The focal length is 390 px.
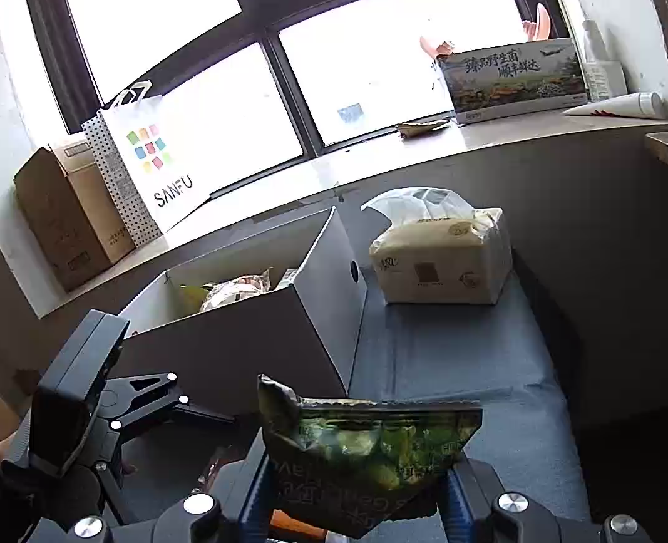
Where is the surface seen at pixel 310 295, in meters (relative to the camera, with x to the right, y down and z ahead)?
(-0.020, 0.019, 0.316)

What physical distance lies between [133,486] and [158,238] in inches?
28.50

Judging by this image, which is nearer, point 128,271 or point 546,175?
point 546,175

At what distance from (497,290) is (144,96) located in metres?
1.223

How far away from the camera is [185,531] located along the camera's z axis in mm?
61

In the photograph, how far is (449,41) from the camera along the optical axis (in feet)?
2.671

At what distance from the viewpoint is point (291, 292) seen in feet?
0.963

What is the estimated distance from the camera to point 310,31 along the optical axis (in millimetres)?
952

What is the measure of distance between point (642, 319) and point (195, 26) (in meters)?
1.375

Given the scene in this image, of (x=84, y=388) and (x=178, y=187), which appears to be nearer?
(x=84, y=388)

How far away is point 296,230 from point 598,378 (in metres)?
0.595

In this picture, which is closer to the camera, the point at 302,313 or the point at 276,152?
the point at 302,313

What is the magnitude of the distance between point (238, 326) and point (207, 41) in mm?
1054

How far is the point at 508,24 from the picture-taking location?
0.829 meters

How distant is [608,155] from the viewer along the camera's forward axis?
423 millimetres

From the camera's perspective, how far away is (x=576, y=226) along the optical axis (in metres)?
0.477

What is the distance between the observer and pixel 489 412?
0.839 ft

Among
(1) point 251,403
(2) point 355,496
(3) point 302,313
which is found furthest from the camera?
(1) point 251,403

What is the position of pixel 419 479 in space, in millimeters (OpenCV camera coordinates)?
(22, 52, 85)

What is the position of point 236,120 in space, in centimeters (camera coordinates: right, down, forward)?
(-30.3, -48.0, 112.0)

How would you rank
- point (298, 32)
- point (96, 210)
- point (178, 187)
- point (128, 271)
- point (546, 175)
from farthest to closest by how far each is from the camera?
1. point (178, 187)
2. point (298, 32)
3. point (96, 210)
4. point (128, 271)
5. point (546, 175)

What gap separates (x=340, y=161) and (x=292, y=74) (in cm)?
42.8

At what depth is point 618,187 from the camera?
1.427ft
